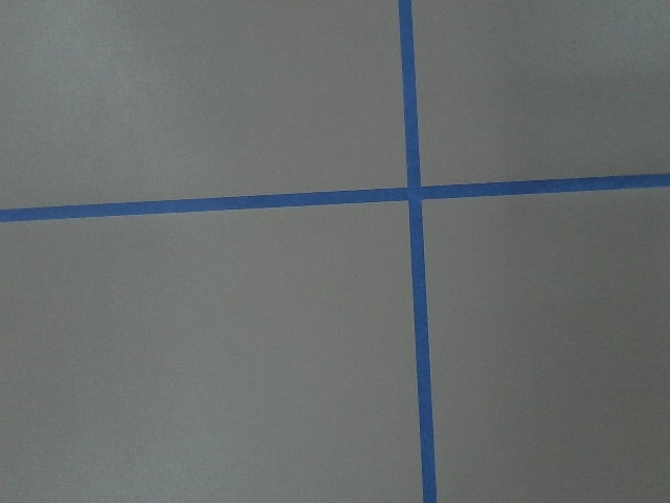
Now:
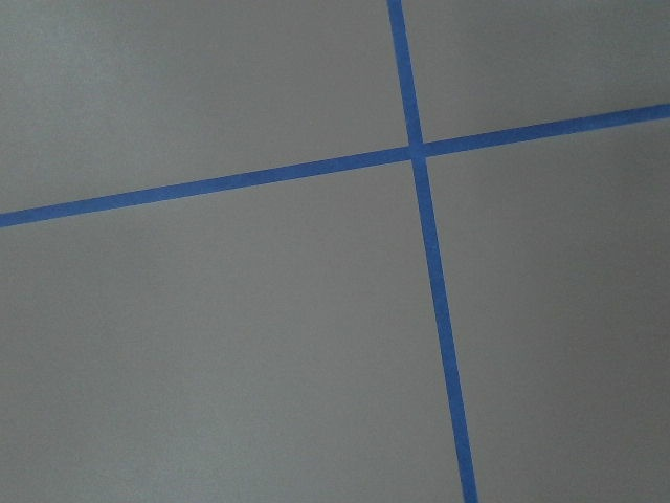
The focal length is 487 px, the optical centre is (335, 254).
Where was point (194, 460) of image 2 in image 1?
[172, 463]
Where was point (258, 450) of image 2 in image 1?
[234, 459]
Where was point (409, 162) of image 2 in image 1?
[406, 202]
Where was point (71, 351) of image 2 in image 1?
[68, 345]
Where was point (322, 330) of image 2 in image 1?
[308, 351]
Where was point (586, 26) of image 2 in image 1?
[582, 95]
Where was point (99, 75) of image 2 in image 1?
[128, 91]
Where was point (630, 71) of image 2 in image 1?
[619, 141]
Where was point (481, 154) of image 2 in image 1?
[473, 202]
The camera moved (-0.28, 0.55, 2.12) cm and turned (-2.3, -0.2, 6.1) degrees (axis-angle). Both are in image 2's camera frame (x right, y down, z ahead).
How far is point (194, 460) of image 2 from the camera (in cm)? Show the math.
Match in image 1: (172, 463)
Lens distortion: small
Corrected for the turn = (172, 463) rotated by (2.3, 0.2, -6.1) degrees = (198, 456)
Shift in x = 198 - 194 = 4 px, too small to triangulate
Depth ~ 35.3 cm
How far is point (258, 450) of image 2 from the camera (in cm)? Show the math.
Match in image 1: (234, 459)
Lens distortion: small
Corrected for the turn = (234, 459) rotated by (2.3, 0.2, -6.1) degrees = (258, 446)
Shift in y = 446 - 450 = -4 px, too small to triangulate
Depth ~ 35.0 cm
